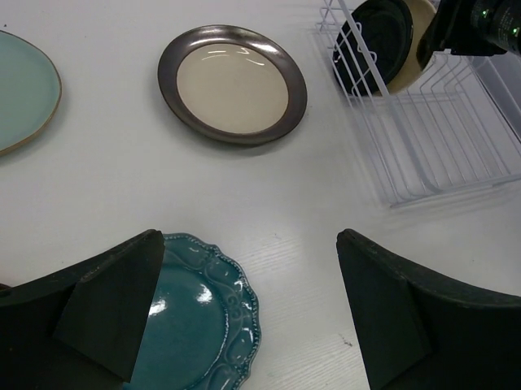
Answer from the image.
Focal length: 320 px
> Would you say the silver plate or the rack is farther from the camera?
rack
> Measure the width of the silver plate from the image. Answer in centimeters.
22.1
